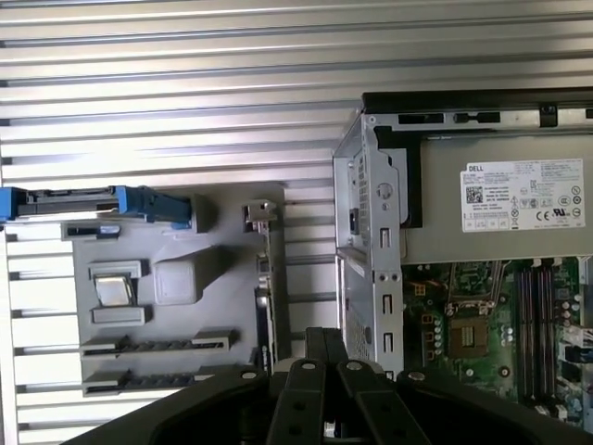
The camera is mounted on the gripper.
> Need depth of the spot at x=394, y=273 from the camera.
about 208 mm
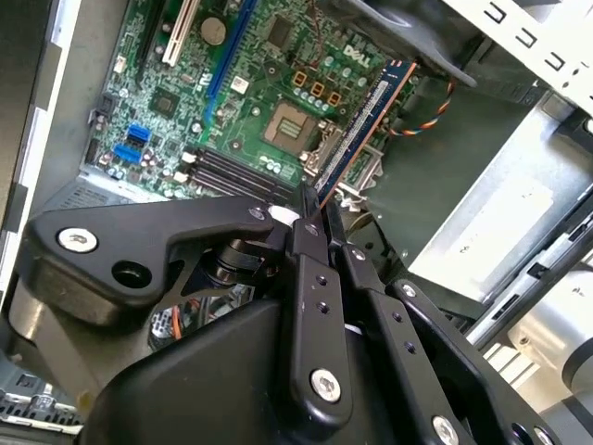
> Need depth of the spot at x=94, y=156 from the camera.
about 335 mm
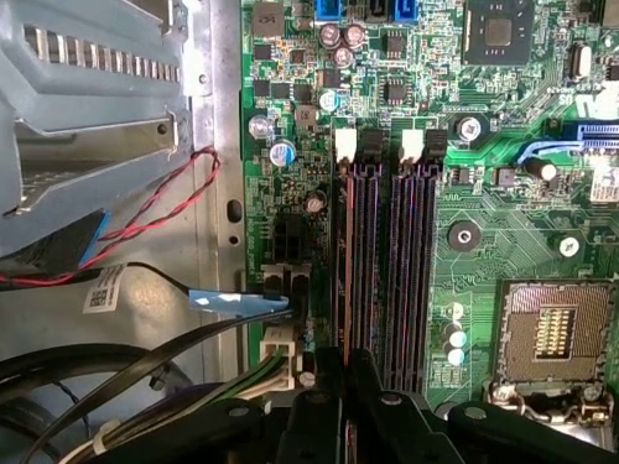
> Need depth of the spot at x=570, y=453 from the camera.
about 92 mm
